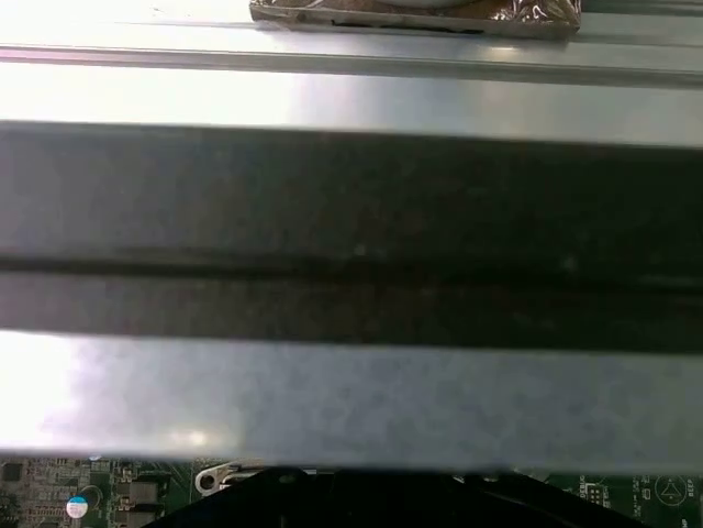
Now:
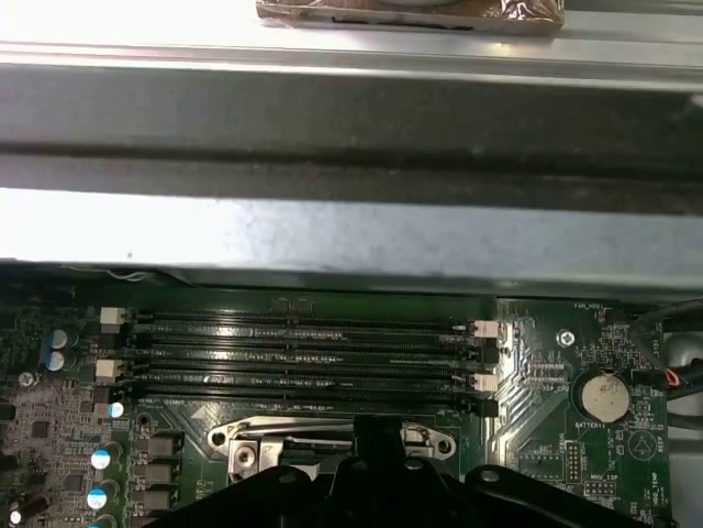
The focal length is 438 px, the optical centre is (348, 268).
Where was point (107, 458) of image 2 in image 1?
[84, 505]
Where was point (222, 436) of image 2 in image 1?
[211, 479]
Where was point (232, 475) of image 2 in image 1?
hidden
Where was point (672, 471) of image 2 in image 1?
out of view
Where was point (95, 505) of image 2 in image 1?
out of view
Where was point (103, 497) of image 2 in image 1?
out of view
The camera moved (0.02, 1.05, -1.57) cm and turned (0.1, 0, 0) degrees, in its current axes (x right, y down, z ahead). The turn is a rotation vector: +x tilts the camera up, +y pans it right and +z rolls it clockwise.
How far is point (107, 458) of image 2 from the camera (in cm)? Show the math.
In image 1: (84, 505)
Lens distortion: small
Without the rotation = (84, 505) rotated by (-0.1, 0, 0) degrees = (84, 506)
Shift in y = 506 − 458 = 48 px
Pixels from centre = 506 − 268 = 238 px
Depth = (focal length × move down − pixels from centre × move ahead) ÷ shift = (438 × 1.05 − 238 × (-1.57)) ÷ 48 = (459.9 − (-373.66)) ÷ 48 = 833.56 ÷ 48 = 17.4 cm
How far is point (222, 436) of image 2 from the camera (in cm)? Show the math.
In image 1: (211, 479)
Lens distortion: small
Without the rotation = (211, 479) rotated by (-0.1, 0, 0) degrees = (211, 480)
Shift in y = 480 − 436 = 44 px
Pixels from centre = 480 − 268 = 212 px
Depth = (focal length × move down − pixels from centre × move ahead) ÷ shift = (438 × 1.05 − 212 × (-1.57)) ÷ 44 = (459.9 − (-332.84)) ÷ 44 = 792.74 ÷ 44 = 18.0 cm
